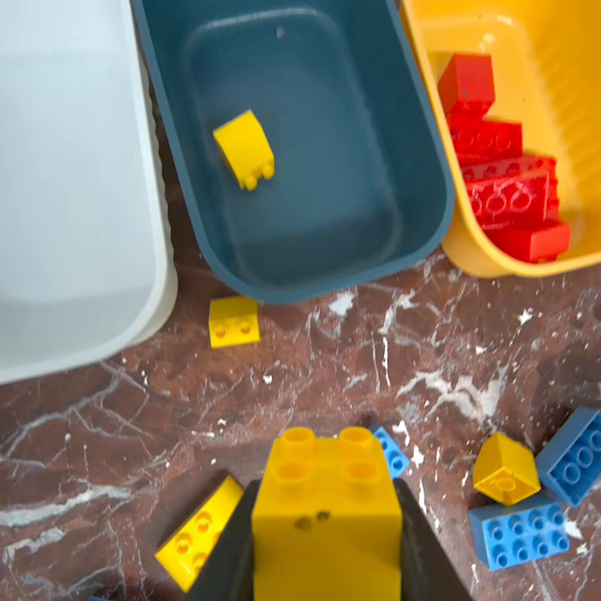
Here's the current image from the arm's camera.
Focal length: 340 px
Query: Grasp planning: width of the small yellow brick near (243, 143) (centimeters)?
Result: 3.4 centimeters
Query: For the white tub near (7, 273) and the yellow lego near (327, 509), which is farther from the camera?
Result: the white tub
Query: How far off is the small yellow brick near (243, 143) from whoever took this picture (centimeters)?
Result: 24.4 centimeters
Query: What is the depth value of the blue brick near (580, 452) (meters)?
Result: 0.265 meters
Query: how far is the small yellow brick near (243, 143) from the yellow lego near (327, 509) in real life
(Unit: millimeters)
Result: 234 millimeters
